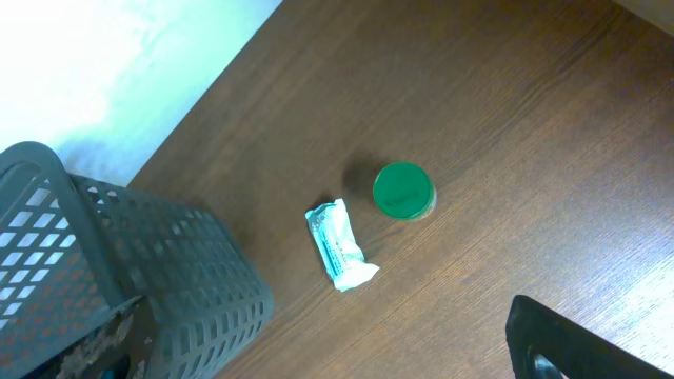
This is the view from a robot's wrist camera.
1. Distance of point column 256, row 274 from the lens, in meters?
approximately 0.524 m
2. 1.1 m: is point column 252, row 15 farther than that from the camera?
nope
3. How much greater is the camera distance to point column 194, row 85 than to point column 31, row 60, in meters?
approximately 0.186 m
